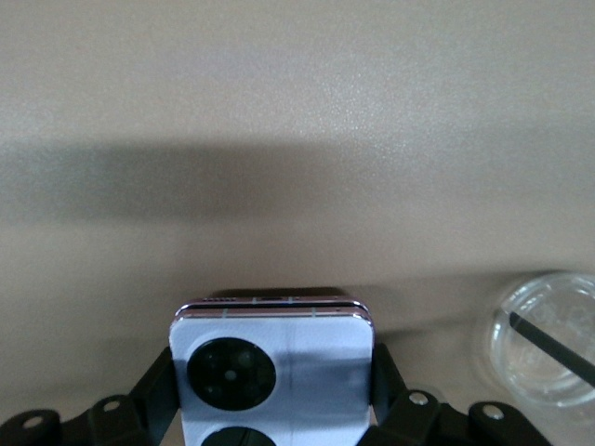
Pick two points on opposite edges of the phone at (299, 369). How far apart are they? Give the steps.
Physical size ≈ 7.0 cm
Endpoints: (176, 369), (370, 369)
Size in pixels = 370 - 176 = 194 px
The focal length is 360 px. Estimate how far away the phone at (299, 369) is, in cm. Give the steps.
Depth = focal length · physical size / size in pixels = 360 · 7.0 / 194 = 13.0 cm
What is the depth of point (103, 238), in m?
0.138
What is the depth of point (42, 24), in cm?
12.2
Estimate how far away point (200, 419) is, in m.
0.134
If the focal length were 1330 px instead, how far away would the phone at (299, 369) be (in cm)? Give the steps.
Depth = focal length · physical size / size in pixels = 1330 · 7.0 / 194 = 48.0 cm
